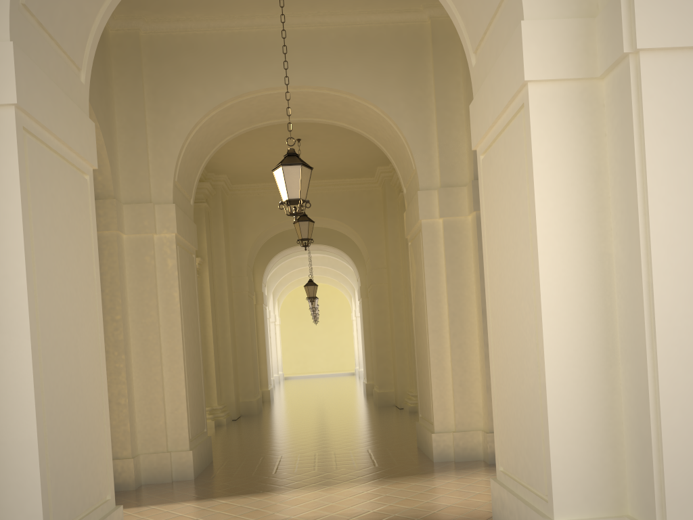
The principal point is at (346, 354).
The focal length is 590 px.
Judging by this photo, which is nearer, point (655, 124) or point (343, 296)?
point (655, 124)

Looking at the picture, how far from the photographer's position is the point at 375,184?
56.1 feet

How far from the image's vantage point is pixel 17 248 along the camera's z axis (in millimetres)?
4096

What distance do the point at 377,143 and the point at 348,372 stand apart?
1188 inches

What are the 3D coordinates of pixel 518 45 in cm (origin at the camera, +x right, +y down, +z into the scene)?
(124, -224, 429)

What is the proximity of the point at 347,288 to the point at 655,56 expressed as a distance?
30.8 metres

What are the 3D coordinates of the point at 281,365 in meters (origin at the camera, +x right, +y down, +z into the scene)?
(-4.22, 0.73, 38.26)

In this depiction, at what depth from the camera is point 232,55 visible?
860cm

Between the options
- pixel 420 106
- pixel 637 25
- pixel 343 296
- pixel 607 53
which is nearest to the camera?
pixel 637 25

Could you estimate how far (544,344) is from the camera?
14.0 ft

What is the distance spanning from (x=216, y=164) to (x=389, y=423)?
25.6ft

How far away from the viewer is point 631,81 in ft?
12.8

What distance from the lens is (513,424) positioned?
5067 mm

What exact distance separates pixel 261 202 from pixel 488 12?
12804 mm

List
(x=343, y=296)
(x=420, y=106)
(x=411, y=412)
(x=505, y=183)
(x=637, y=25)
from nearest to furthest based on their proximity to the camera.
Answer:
(x=637, y=25) → (x=505, y=183) → (x=420, y=106) → (x=411, y=412) → (x=343, y=296)

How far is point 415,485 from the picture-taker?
736 centimetres

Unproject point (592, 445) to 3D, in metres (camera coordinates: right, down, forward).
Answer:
(1.78, 0.66, 4.28)

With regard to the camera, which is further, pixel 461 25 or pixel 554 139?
pixel 461 25

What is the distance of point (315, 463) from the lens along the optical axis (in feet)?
30.3

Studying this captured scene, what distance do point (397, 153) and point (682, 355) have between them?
6.61 m

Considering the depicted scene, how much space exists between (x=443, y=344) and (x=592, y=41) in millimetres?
5009

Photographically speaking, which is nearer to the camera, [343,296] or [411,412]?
[411,412]

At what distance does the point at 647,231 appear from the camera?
391 cm
